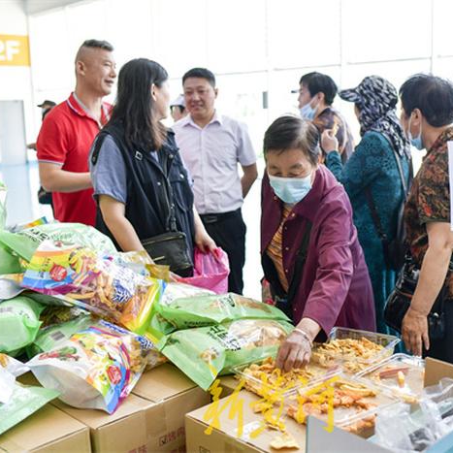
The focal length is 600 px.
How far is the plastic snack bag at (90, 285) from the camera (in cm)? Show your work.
Edges: (30, 258), (153, 306)
Physical size ~ 29.0 cm
Size in the image = sqrt((153 - 30)**2 + (306 - 258)**2) = 132 px
Depth = focal length * physical size / size in the image = 600 * 29.0 / 132 = 131.8 cm
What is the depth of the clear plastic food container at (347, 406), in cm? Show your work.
Edges: (287, 414), (394, 400)
Physical size ~ 20.5 cm
Size in the image = sqrt((394 - 287)**2 + (414 - 400)**2) = 108 px
Depth = focal length * physical size / size in the image = 600 * 20.5 / 108 = 113.9 cm
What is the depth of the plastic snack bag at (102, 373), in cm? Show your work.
Edges: (126, 330), (61, 401)
Physical size ~ 18.6 cm
Size in the image = sqrt((126 - 61)**2 + (401 - 330)**2) = 96 px
Depth = focal length * physical size / size in the image = 600 * 18.6 / 96 = 116.2 cm
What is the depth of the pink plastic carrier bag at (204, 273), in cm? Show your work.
Edges: (177, 278), (228, 278)
Physical size ~ 19.8 cm
Size in the image = 228 - 177 = 51 px
Depth = focal length * physical size / size in the image = 600 * 19.8 / 51 = 232.9 cm
